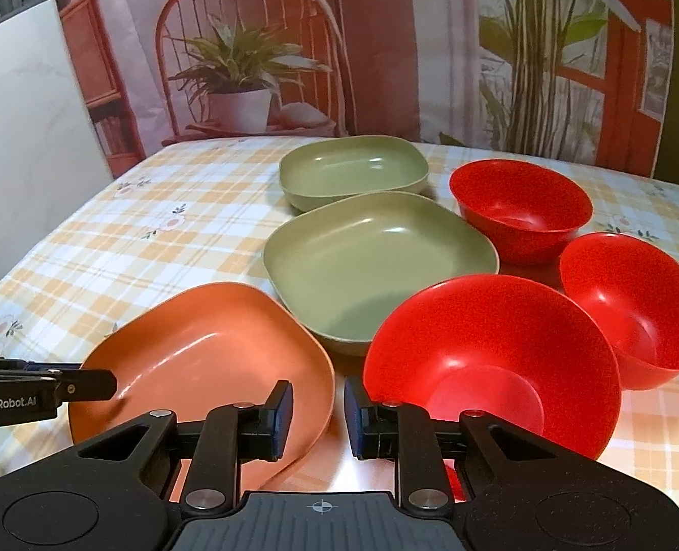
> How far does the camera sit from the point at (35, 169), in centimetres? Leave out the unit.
83.4
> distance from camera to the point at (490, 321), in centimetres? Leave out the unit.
19.8
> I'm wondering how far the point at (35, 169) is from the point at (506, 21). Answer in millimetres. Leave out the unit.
1220
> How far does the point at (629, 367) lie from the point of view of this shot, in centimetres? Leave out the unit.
15.1
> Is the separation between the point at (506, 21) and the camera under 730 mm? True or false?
True.
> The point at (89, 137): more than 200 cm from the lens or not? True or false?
False.
